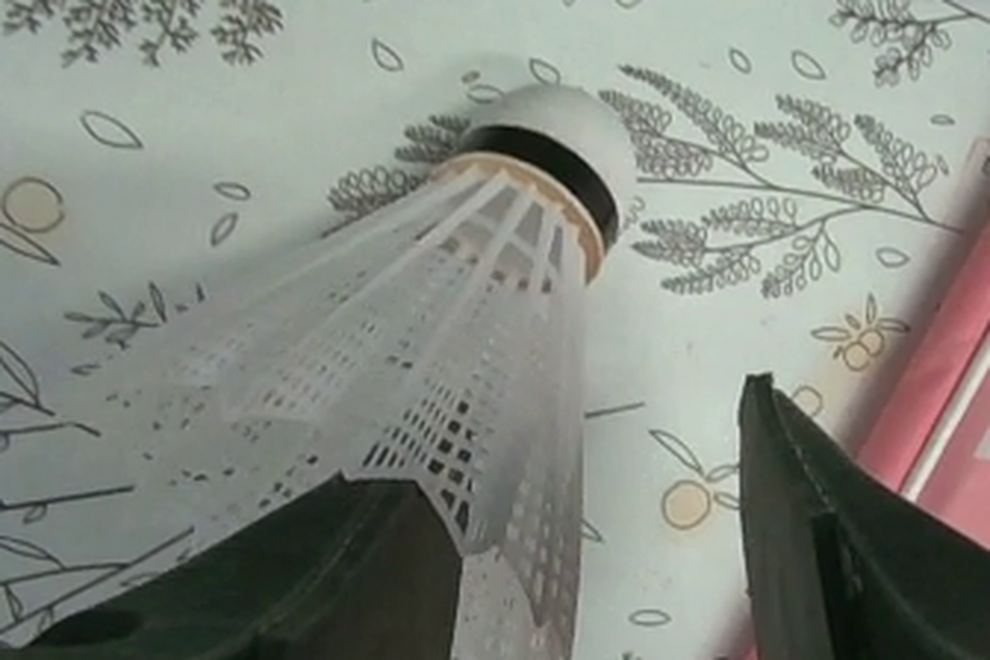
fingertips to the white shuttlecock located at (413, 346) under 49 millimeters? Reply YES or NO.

YES

